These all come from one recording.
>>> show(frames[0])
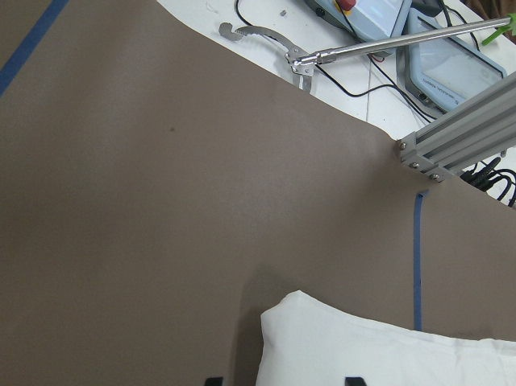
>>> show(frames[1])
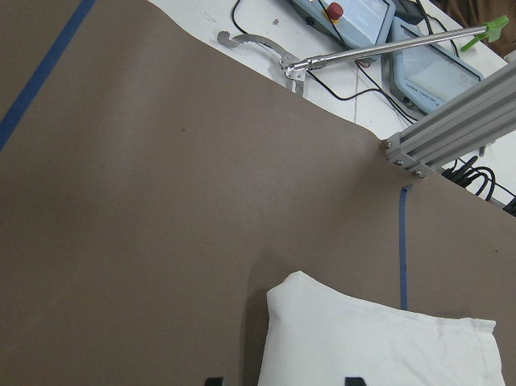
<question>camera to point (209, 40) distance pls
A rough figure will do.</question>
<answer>0.56 m</answer>
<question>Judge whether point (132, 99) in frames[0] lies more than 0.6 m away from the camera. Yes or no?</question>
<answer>no</answer>
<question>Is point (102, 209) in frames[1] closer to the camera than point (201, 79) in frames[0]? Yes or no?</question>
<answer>yes</answer>
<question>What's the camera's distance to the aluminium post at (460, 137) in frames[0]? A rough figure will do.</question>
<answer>0.38 m</answer>
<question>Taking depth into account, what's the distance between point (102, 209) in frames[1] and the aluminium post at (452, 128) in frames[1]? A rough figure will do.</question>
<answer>0.37 m</answer>
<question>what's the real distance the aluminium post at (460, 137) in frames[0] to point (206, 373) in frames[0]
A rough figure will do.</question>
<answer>0.33 m</answer>
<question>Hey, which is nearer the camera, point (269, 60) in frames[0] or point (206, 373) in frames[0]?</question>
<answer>point (206, 373) in frames[0]</answer>
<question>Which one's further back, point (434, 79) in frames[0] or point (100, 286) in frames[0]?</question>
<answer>point (434, 79) in frames[0]</answer>
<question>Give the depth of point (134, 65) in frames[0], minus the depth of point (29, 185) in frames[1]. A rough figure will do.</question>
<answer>0.05 m</answer>
